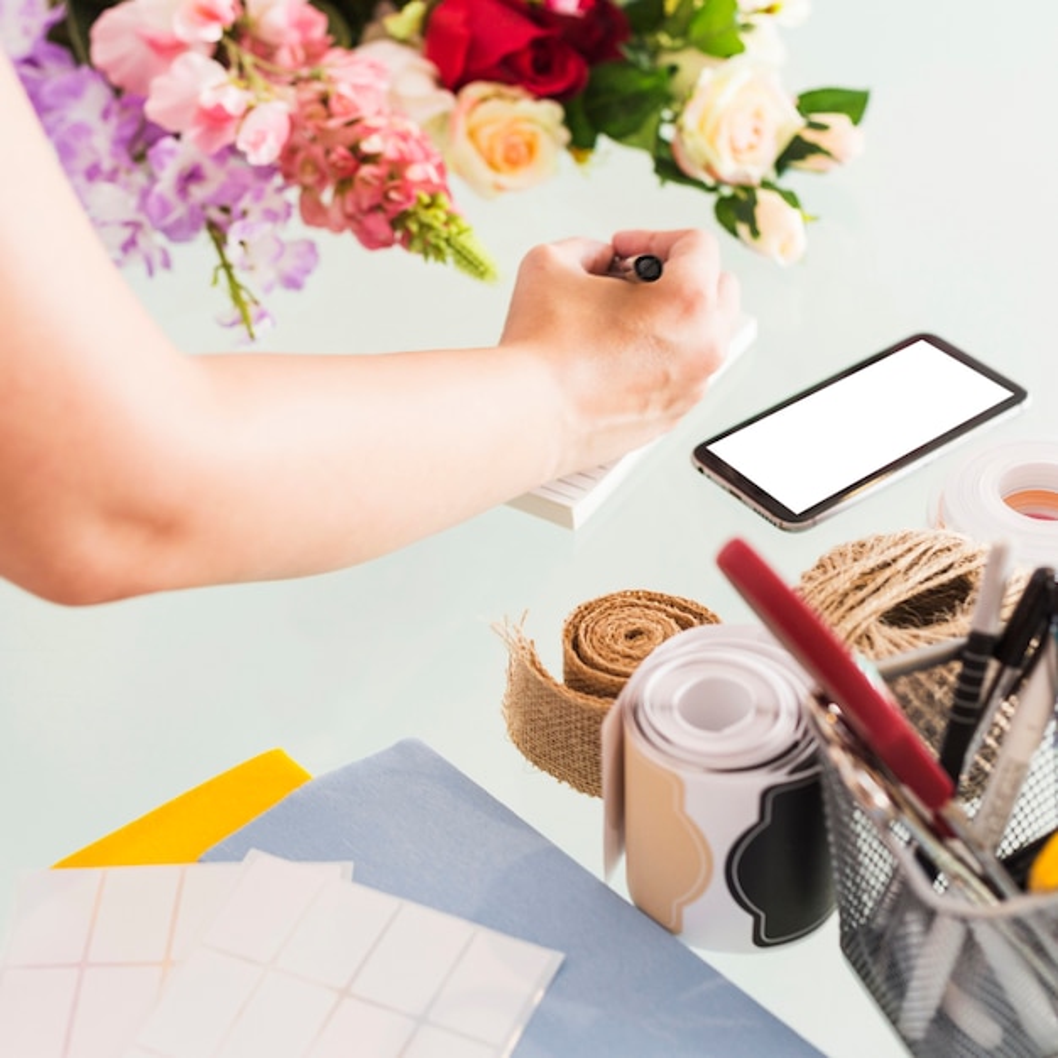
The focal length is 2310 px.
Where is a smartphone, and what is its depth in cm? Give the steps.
Position in the image: (856, 431)
Edge pixels: (717, 482), (998, 374)
Span in pixels = √((998 - 717)² + (482 - 374)²) = 301 px
Real span ≈ 13.8 cm
Distance from the camera = focal length · real span / span in pixels = 2310 · 13.8 / 301 = 105.9 cm
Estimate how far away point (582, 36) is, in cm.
115.2
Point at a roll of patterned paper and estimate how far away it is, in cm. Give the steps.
Position in the image: (719, 791)
Edge pixels: (695, 629), (742, 950)
Span in pixels = √((742 - 695)² + (950 - 629)²) = 324 px
Real span ≈ 11.6 cm
Distance from the camera = focal length · real span / span in pixels = 2310 · 11.6 / 324 = 82.7 cm
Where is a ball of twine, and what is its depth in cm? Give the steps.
Position in the image: (908, 610)
Edge pixels: (867, 536), (989, 763)
Span in pixels = √((989 - 867)² + (763 - 536)²) = 258 px
Real span ≈ 9.9 cm
Distance from the camera = focal length · real span / span in pixels = 2310 · 9.9 / 258 = 88.6 cm
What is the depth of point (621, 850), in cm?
87.9
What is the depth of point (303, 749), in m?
0.985
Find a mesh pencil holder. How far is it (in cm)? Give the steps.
Position in the image: (937, 925)
Edge pixels: (818, 698), (1011, 1057)
Span in pixels = √((1011 - 818)² + (1057 - 698)²) = 408 px
Real span ≈ 13.6 cm
Distance from the camera = focal length · real span / span in pixels = 2310 · 13.6 / 408 = 77.0 cm
